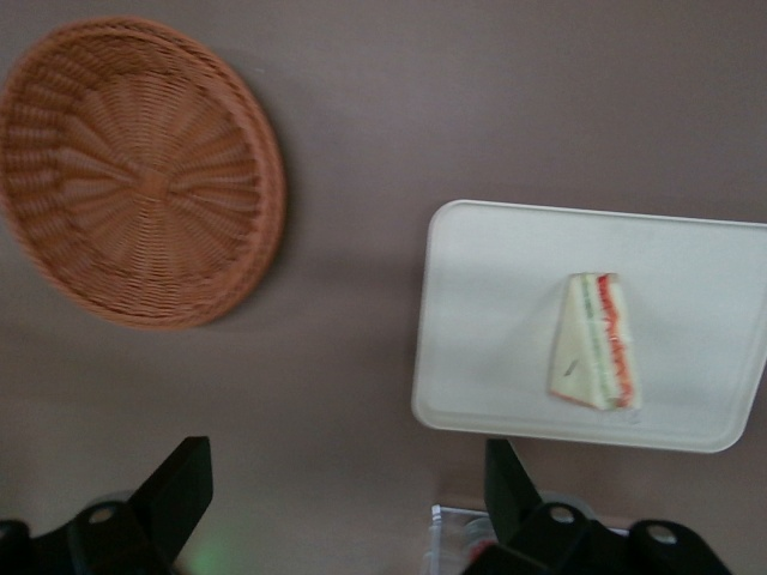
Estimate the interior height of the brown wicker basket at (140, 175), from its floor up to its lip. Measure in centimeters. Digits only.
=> 4.6
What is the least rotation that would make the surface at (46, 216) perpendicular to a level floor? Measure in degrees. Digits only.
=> 34
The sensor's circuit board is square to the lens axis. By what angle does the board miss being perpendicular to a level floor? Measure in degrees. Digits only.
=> 75
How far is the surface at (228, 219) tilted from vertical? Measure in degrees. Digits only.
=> 87
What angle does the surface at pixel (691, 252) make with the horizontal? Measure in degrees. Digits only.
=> 1
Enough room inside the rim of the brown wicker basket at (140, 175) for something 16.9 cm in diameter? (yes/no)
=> Yes.
